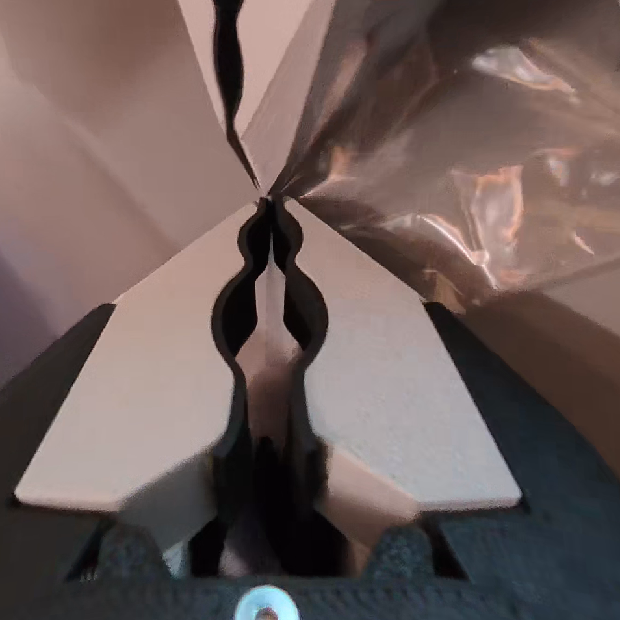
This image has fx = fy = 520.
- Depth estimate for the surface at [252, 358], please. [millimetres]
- 152 mm.
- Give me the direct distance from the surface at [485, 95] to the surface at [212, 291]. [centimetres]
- 9.4 cm.
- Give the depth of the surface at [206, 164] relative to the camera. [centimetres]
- 16.5 cm.
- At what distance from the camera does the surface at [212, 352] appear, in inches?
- 3.3 in.
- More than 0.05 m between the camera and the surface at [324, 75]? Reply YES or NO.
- YES.
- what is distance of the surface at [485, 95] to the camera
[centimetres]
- 13.9 cm.
